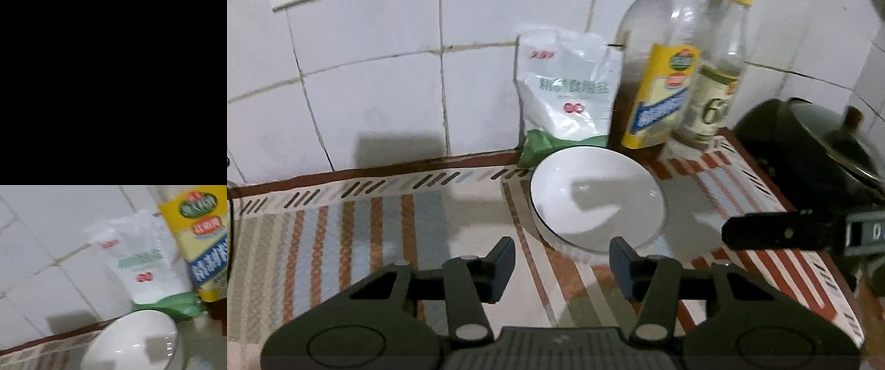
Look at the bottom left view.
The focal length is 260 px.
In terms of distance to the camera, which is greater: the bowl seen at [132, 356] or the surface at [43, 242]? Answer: the surface at [43, 242]
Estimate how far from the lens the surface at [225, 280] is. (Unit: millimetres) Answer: 269 millimetres
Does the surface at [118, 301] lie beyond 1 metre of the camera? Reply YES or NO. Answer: NO
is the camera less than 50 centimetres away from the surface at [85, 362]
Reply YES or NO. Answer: YES
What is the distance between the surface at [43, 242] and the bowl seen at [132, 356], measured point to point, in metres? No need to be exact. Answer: 0.21 metres
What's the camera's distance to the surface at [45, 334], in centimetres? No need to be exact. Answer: 51 centimetres
